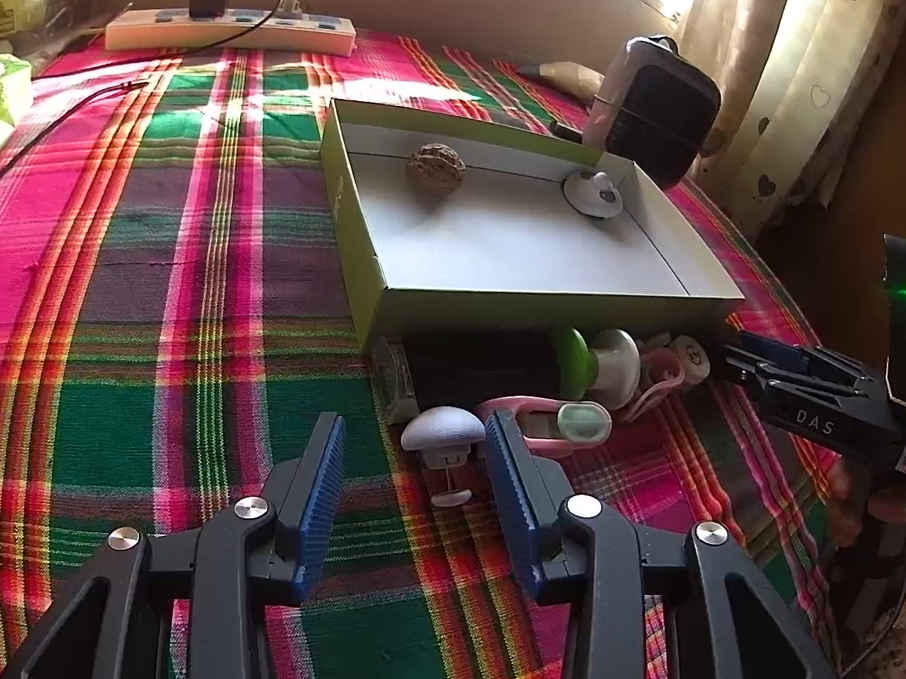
Operator: i need the depth for the shallow green-sided box @ (503, 254)
[A] 16.2 inches [B] 8.8 inches [C] 29.6 inches
Robot: B
Operator: How much is the width of the walnut @ (435, 167)?
[A] 1.1 inches [B] 1.8 inches [C] 0.4 inches [D] 0.7 inches
Robot: A
